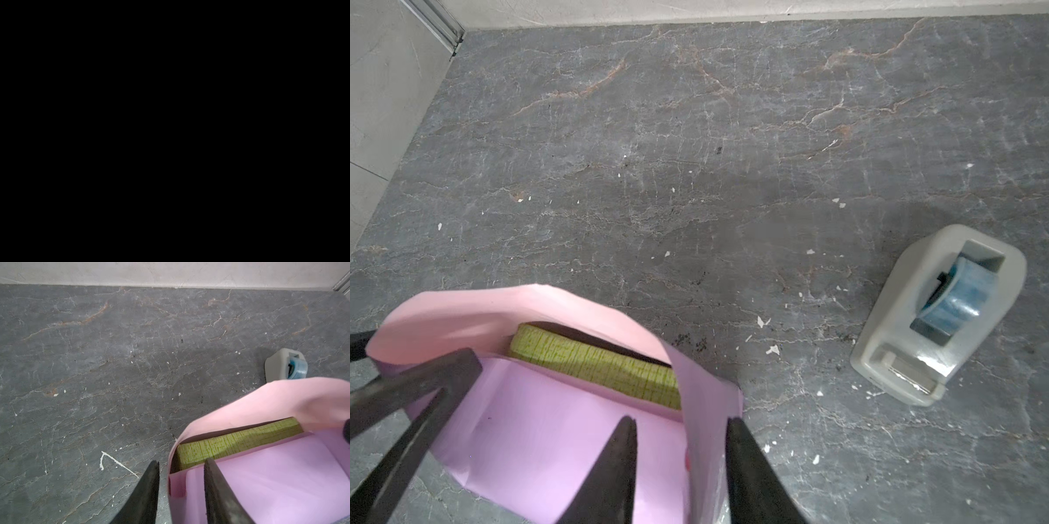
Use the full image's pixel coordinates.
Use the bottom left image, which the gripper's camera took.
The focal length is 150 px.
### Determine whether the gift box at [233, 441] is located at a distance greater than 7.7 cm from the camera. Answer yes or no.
yes

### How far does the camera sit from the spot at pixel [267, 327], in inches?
14.5 in

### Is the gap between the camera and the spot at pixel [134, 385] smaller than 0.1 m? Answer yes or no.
no

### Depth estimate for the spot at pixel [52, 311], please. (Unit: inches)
12.9 in

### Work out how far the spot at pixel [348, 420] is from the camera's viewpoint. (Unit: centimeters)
9.0 cm

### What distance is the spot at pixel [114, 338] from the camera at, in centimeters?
31.6 cm

